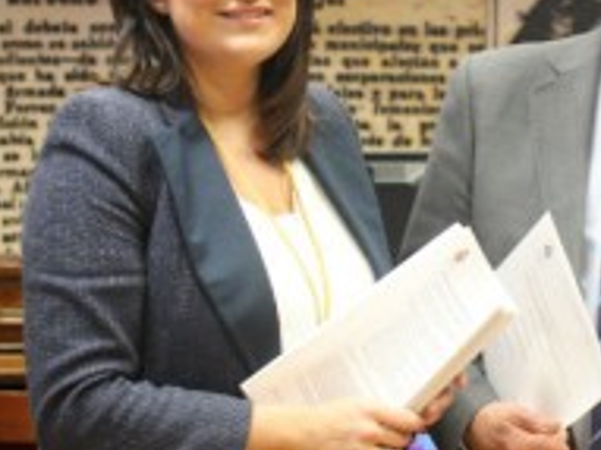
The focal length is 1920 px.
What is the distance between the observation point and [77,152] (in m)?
1.89

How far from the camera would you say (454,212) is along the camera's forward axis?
217 centimetres

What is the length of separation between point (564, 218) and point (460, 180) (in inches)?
5.3

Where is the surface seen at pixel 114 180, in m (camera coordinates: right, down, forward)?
(-0.18, -0.04, 1.88)

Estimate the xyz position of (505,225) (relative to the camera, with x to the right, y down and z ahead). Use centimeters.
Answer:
(23, 0, 212)

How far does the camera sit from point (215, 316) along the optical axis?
6.16ft

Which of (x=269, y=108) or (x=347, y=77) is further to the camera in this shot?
(x=347, y=77)

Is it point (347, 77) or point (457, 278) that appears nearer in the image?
point (457, 278)

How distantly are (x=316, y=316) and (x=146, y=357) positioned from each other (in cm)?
18

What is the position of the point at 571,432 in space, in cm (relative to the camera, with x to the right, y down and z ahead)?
(30, 23, 211)

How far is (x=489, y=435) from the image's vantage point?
2018mm

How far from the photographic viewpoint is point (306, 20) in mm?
2069

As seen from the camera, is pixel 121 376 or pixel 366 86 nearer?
pixel 121 376

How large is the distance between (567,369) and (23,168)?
6.92m

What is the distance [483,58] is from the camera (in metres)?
2.24

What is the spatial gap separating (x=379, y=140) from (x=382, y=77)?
0.94 ft

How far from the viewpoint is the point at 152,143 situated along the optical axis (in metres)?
1.90

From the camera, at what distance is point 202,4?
6.27 feet

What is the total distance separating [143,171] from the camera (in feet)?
6.22

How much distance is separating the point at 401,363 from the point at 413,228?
0.34 meters

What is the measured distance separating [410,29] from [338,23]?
33 centimetres
